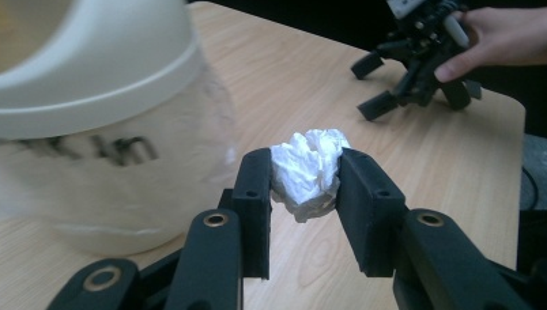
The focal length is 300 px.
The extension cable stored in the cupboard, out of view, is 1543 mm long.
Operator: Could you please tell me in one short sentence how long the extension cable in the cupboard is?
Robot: The extension cable is 1543 mm long.
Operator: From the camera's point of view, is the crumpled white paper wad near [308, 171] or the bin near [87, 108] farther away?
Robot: bin
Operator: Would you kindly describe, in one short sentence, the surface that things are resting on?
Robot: Things are resting on a light wood-grain tabletop.
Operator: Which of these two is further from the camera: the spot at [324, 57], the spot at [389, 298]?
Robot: spot at [324, 57]
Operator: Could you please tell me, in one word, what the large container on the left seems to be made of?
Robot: Plastic
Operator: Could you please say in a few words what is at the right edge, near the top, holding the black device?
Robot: A person's hand
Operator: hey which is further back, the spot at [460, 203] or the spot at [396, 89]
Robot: spot at [396, 89]
